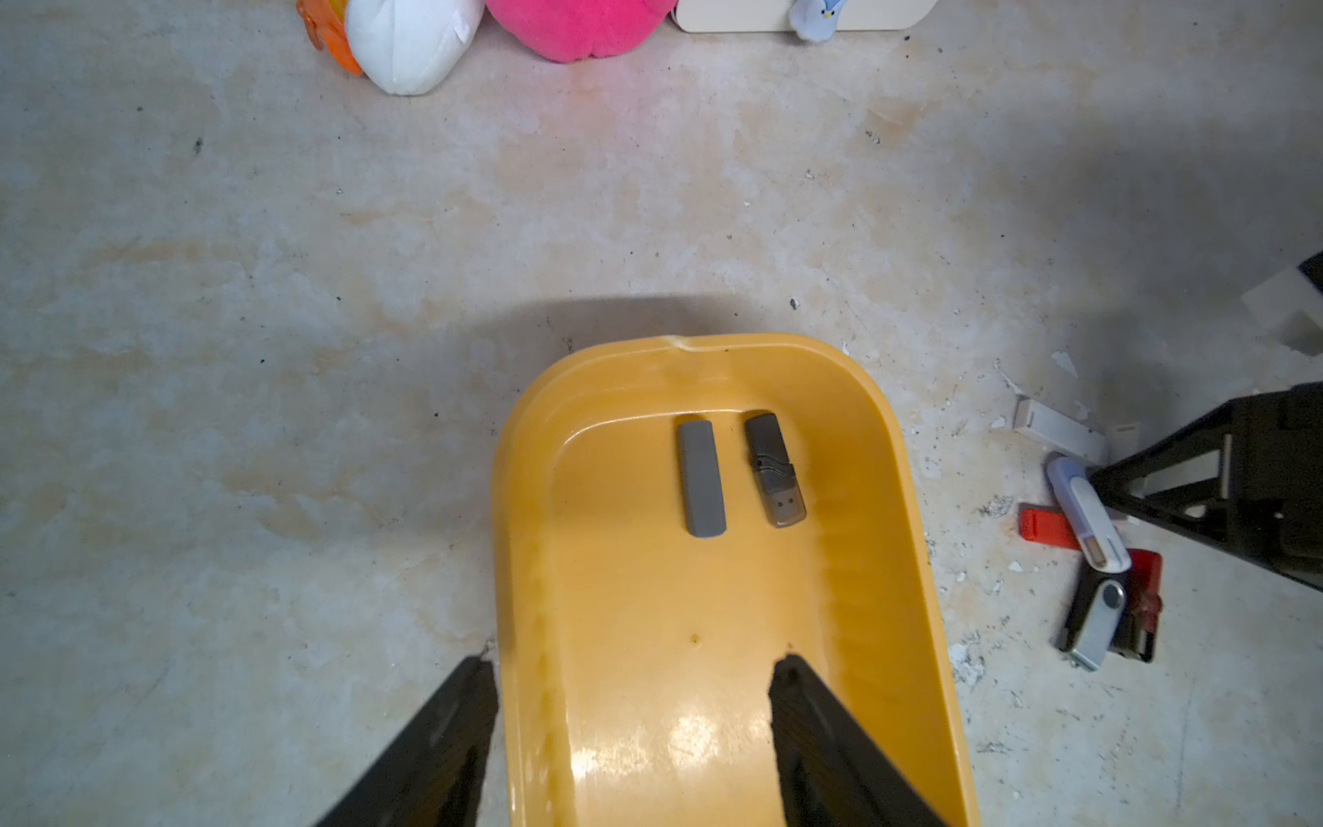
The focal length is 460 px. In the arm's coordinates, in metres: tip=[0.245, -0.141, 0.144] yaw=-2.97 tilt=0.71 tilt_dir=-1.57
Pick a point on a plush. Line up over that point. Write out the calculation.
Plush: at (567, 29)
Going straight down, the gripper lands at: (604, 592)
Error right in the picture ≈ -0.025 m
Error up in the picture ≈ 0.266 m
Picture right, in the arm's axes = (cos(yaw), sin(yaw)) = (cos(-2.97), sin(-2.97)) = (-0.985, -0.171)
Picture up, in the arm's axes = (-sin(yaw), cos(yaw)) = (0.171, -0.985)
Move = error right * picture right + error up * picture up = -0.025 * (-0.985, -0.171) + 0.266 * (0.171, -0.985) = (0.070, -0.258) m
Target = tip + move = (0.245, -0.141) + (0.070, -0.258) = (0.315, -0.399) m
Distance to move = sqrt(0.070^2 + (-0.258)^2) = 0.267 m
Already lined up (within 0.02 m)? 0.267 >= 0.02, so no
